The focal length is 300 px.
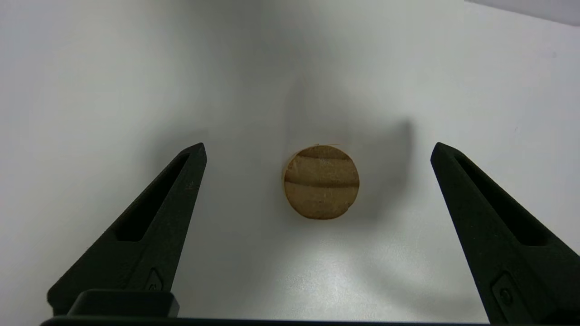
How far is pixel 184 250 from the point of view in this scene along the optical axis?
0.14 metres

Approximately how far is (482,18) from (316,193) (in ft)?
0.46

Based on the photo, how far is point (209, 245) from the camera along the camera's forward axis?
14.5 cm

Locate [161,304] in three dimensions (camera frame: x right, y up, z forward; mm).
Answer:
(-27, -28, 60)

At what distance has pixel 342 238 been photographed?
0.506 feet

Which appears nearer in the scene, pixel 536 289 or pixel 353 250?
pixel 536 289

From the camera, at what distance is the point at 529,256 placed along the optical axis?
0.241 feet

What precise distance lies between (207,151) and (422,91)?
120mm

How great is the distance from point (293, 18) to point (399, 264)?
0.14 metres

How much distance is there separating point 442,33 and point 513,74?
4.8 cm

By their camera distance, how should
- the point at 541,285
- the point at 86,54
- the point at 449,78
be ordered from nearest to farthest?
the point at 541,285 → the point at 86,54 → the point at 449,78

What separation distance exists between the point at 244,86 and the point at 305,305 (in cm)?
11.7

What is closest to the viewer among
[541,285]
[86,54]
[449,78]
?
[541,285]

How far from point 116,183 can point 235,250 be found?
0.07m

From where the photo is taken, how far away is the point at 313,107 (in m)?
0.15

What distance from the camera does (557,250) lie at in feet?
0.25

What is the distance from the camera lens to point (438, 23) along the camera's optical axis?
16.5cm

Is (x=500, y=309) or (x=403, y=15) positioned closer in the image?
(x=500, y=309)

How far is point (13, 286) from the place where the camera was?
5.43 inches

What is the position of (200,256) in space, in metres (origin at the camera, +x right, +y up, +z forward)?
(-0.045, -0.043, 0.144)

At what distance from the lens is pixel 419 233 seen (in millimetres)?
159

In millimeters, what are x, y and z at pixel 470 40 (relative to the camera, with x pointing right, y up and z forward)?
(101, 72, 166)

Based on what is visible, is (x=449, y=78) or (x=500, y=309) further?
(x=449, y=78)
